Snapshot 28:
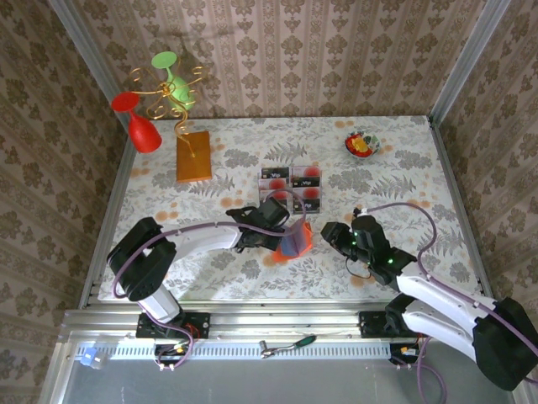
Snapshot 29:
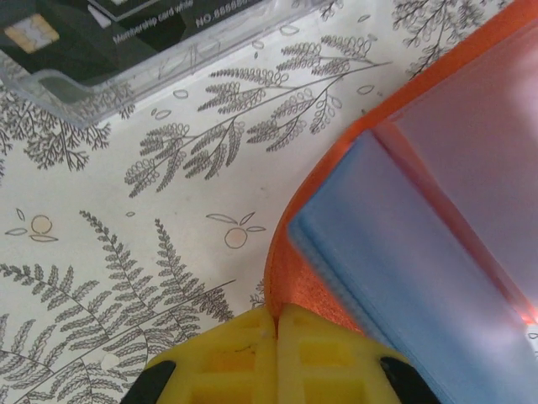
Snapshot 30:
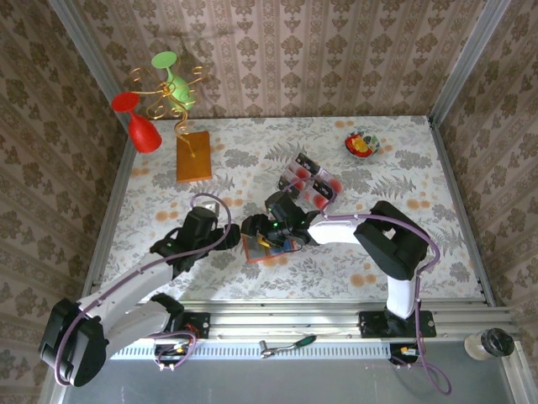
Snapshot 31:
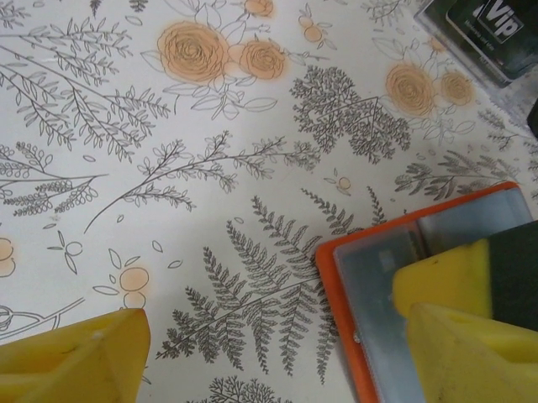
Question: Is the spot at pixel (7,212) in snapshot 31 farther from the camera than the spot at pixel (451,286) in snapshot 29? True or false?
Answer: true

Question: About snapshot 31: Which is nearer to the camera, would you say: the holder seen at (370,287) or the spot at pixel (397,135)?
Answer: holder seen at (370,287)

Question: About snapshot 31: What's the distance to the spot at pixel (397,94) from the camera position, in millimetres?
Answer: 223

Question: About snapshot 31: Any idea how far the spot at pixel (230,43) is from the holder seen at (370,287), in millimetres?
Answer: 161

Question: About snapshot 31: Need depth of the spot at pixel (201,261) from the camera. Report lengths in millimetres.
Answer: 164

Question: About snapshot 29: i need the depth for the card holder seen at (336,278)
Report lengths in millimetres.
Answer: 120

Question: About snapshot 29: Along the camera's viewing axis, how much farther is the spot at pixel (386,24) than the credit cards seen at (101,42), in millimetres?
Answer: 21

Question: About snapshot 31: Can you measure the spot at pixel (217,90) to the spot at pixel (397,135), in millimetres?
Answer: 119

